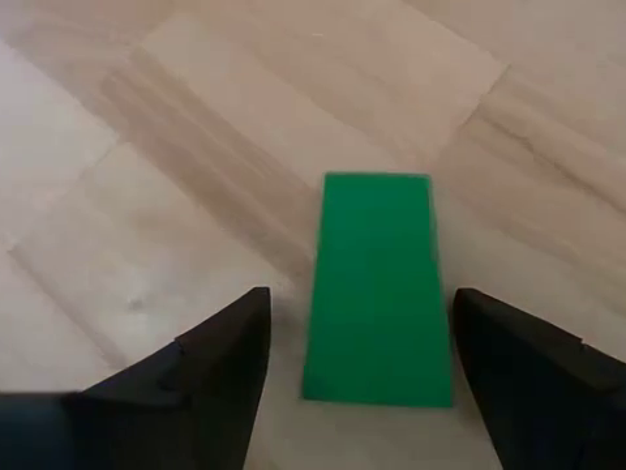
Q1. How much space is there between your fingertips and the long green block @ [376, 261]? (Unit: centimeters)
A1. approx. 1.5 centimeters

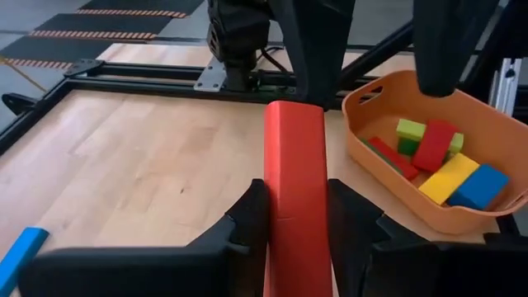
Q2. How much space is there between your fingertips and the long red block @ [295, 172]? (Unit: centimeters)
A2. approx. 1.5 centimeters

